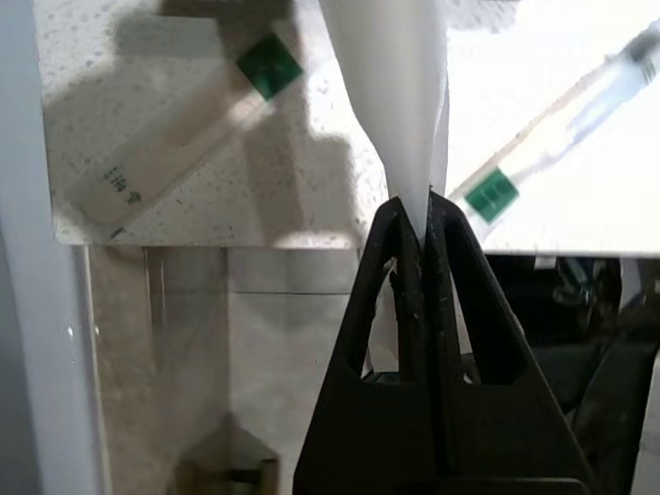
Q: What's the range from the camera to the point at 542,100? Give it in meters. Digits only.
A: 0.333
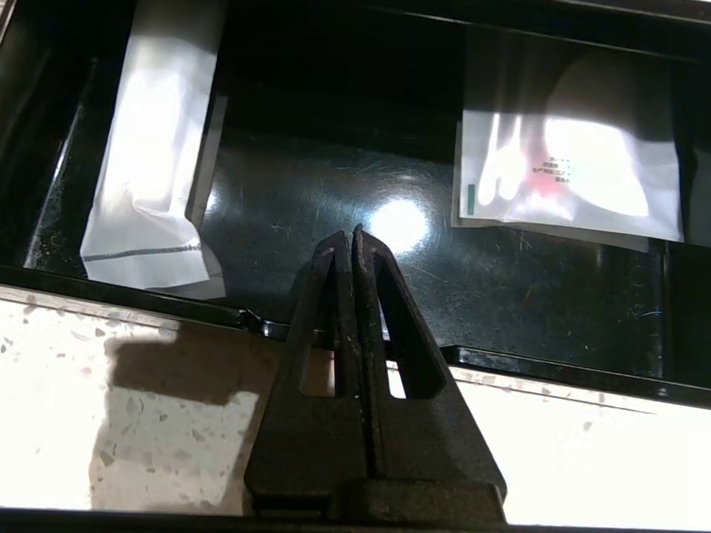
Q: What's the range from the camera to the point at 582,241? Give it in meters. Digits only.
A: 0.162
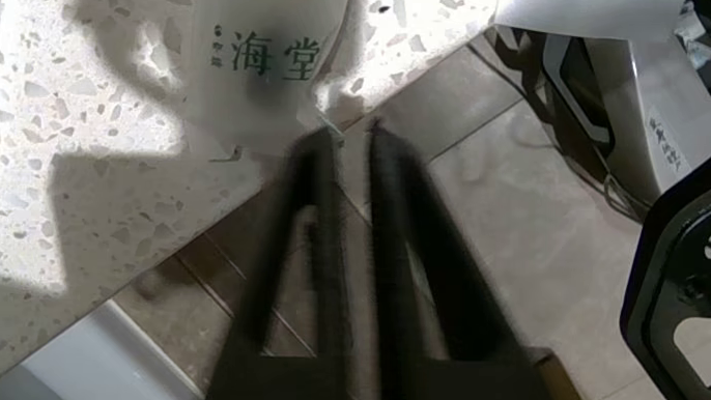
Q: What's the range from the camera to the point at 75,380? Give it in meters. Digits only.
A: 0.454
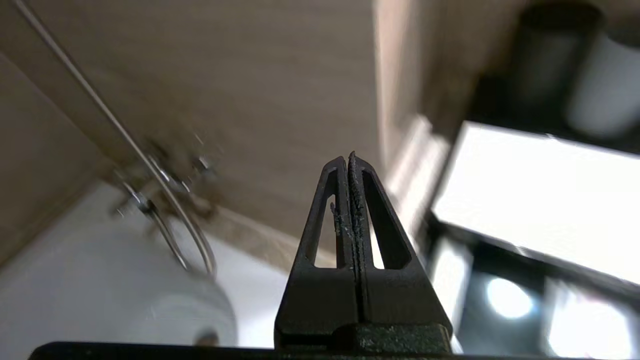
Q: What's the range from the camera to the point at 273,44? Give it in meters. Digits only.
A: 0.278
